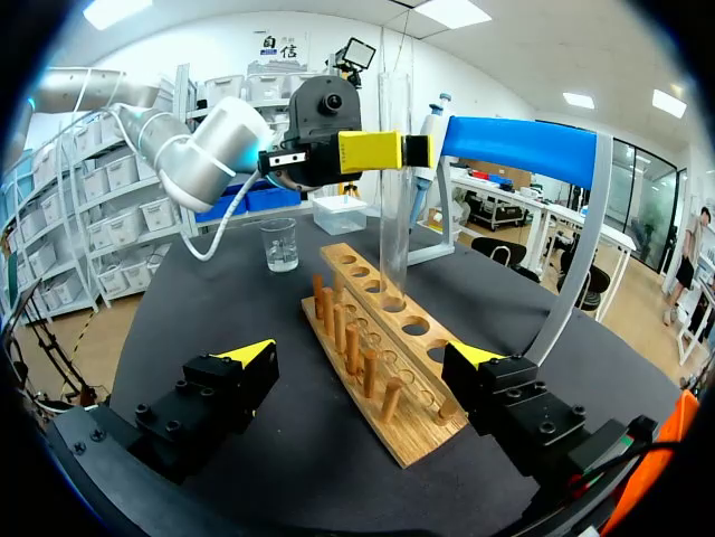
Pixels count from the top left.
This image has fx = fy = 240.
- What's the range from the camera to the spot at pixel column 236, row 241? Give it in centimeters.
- Looks like 53.1 cm.
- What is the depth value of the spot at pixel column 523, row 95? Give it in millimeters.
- It's 3074 mm away.
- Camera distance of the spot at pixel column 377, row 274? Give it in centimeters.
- Depth: 23.3 cm.
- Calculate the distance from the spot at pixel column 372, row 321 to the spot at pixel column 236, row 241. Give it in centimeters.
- Around 43.2 cm, point to point.
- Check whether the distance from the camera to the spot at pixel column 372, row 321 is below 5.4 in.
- No
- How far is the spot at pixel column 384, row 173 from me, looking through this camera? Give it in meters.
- 0.143 m or so.
